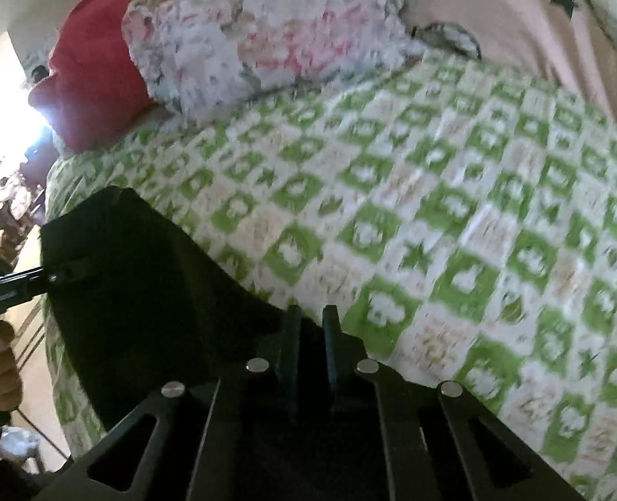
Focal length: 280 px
Operator: Find the distance between the point at (422,77) and the camera. (in cm) Return JSON.
Robot: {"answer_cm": 27.4}
Operator: What's the range from the camera to the point at (420,162), in cm? Return JSON.
Robot: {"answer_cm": 21.8}
Operator: From where this photo was taken, how far away is the point at (113,145), in cm? Return JSON.
Robot: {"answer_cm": 40.4}
Operator: Tell me how far into the scene the point at (354,200) sits, measured from the camera. (in cm) Return JSON.
Robot: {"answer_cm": 21.9}
Operator: Tell me how far into the scene the point at (394,267) sits, measured from the camera. (in cm) Return JSON.
Robot: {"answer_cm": 17.9}
